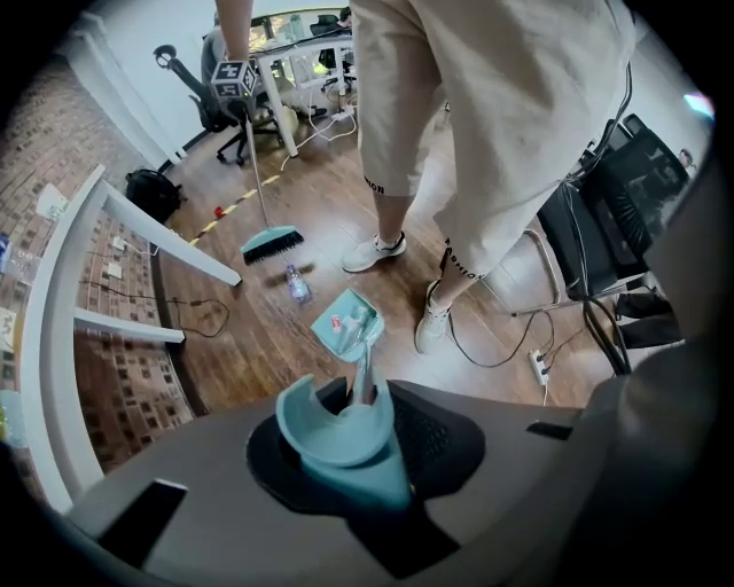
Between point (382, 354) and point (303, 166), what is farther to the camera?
point (303, 166)

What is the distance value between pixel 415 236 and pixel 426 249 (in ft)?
0.27

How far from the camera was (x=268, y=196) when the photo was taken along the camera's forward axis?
911 millimetres

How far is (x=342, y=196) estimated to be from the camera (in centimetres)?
88.8

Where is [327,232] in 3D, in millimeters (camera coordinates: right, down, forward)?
(-184, -290, 825)

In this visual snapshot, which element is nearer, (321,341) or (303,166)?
(321,341)

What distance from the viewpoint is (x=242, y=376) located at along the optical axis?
0.64m

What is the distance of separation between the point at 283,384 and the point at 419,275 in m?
0.75

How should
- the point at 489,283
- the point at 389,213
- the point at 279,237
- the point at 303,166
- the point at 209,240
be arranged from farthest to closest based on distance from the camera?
the point at 303,166
the point at 209,240
the point at 489,283
the point at 279,237
the point at 389,213

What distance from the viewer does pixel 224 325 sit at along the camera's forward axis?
0.70m

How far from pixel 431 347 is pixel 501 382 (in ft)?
1.35

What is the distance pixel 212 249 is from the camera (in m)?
0.82

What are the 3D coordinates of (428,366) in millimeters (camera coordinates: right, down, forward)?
(261, 313, 651)

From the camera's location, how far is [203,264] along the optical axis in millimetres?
531

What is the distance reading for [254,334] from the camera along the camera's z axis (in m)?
0.69

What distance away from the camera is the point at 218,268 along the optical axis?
2.001 feet

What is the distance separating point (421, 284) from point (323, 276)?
0.44 metres
